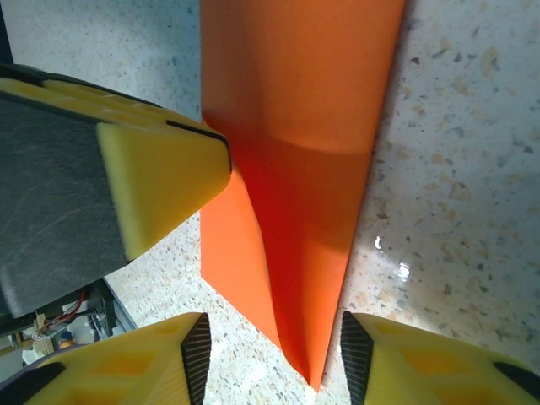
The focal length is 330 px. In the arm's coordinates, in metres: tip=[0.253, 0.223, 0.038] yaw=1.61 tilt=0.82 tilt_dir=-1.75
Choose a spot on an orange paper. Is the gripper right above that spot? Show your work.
Orange paper: pixel (295, 69)
Where the gripper would land: (343, 286)
Gap right in the image ≈ -0.022 m
Gap up in the image ≈ 0.071 m
Image right, in the arm's axes = (cos(yaw), sin(yaw)) = (cos(1.61), sin(1.61)) = (-0.039, 0.999)
Image up, in the arm's axes = (-sin(yaw), cos(yaw)) = (-0.999, -0.039)
Move = gap right · image right + gap up · image up = -0.022 · (-0.039, 0.999) + 0.071 · (-0.999, -0.039) = (-0.070, -0.025) m
New position = tip + move = (0.253, 0.223) + (-0.070, -0.025) = (0.183, 0.198) m
Length of the move = √((-0.070)² + (-0.025)²) = 0.074 m
Lined up (within 0.02 m)? 0.074 ≥ 0.02, so no
